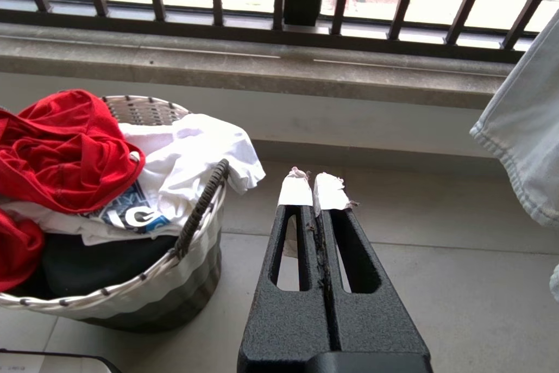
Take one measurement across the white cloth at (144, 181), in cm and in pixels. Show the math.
Real size ≈ 27.8 cm
Opposite edges: (61, 233), (235, 126)
Size in pixels = √((235 − 61)² + (233 − 126)²) = 204 px
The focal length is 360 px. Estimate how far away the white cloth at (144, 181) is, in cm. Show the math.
Depth = focal length × real size / size in pixels = 360 × 27.8 / 204 = 49.1 cm
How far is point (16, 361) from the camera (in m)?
0.434
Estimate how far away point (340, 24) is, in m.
0.757
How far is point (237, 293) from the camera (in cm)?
76.5
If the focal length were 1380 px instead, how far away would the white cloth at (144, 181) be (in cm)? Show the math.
Depth = focal length × real size / size in pixels = 1380 × 27.8 / 204 = 188.1 cm
